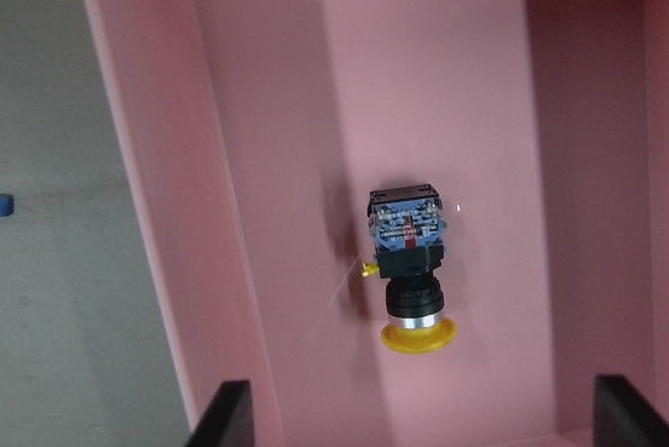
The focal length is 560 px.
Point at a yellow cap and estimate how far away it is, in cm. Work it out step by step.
Pixel: (416, 341)
Endpoints: (383, 340), (455, 333)
Apparent size = sqrt((455 - 383)**2 + (340 - 333)**2) = 72 px
Real size ~ 3.6 cm
Depth = focal length * real size / apparent size = 560 * 3.6 / 72 = 28.0 cm
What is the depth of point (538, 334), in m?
0.310
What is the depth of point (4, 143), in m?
0.271
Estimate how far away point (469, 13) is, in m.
0.269
